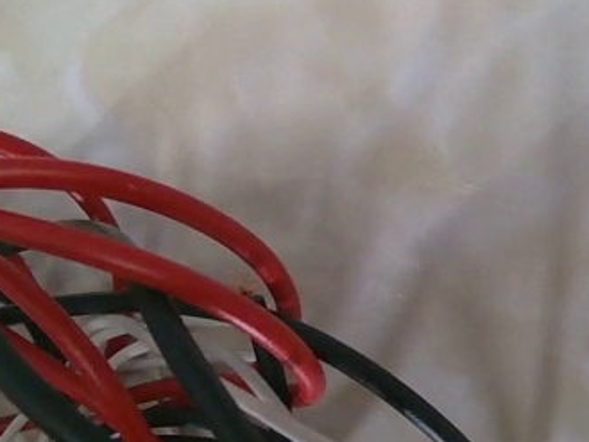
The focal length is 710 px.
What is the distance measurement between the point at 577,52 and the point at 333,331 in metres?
0.057

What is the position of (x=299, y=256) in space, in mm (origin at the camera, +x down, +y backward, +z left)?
(6, -116, -1)

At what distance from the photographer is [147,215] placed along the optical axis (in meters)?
0.126

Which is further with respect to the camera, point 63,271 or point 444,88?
point 63,271

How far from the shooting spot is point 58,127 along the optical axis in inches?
5.19

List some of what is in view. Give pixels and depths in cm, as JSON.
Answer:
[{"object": "pale marbled tabletop", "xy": [548, 101], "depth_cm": 10.0}]

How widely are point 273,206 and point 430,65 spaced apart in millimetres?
34

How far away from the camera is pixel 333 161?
11.3 cm

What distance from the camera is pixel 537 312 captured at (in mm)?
102

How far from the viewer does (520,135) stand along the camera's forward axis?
102 mm

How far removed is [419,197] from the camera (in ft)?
0.355

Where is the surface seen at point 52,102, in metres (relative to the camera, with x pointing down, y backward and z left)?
(-0.020, -0.132, 0.041)

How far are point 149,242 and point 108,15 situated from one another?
39mm

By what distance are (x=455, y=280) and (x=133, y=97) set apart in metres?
0.063

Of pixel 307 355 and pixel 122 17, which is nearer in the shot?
pixel 307 355

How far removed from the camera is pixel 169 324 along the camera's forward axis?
84 millimetres

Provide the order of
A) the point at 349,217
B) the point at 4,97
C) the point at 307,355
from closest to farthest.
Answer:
the point at 307,355, the point at 349,217, the point at 4,97

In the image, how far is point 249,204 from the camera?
4.69 inches
